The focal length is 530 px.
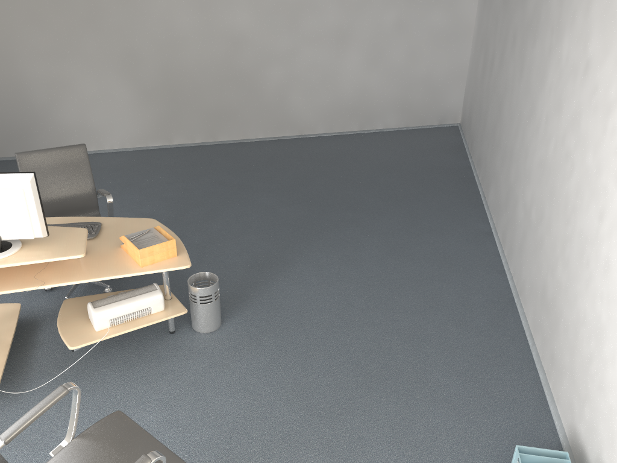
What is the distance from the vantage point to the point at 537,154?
3991mm

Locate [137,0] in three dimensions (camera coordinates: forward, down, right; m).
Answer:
(6.47, -2.79, -2.07)

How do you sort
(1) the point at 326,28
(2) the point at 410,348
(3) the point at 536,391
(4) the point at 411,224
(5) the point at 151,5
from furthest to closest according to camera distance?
1. (1) the point at 326,28
2. (5) the point at 151,5
3. (4) the point at 411,224
4. (2) the point at 410,348
5. (3) the point at 536,391

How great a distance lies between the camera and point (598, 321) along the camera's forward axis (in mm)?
2639

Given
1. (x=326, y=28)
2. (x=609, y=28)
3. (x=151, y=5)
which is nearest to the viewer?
(x=609, y=28)

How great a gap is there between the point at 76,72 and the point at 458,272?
5.18 m

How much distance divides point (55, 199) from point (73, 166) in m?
0.28

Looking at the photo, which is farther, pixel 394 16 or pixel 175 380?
pixel 394 16

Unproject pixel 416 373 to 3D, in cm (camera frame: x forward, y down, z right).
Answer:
(338, 90, 69)

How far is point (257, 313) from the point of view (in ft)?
12.9

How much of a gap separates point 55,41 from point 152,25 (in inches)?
45.1

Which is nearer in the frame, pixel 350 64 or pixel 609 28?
pixel 609 28

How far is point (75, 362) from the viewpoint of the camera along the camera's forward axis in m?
3.16

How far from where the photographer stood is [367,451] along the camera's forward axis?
112 inches

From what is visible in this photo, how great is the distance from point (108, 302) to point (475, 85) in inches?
232

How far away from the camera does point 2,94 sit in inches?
255

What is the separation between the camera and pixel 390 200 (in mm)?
5840

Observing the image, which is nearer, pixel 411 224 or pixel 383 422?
pixel 383 422

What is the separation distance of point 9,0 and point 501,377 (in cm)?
642

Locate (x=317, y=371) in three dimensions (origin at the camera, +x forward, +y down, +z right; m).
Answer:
(3.39, 0.88, 0.06)

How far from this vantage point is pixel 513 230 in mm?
4496

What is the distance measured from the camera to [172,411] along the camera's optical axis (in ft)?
10.1

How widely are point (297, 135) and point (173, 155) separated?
1862mm
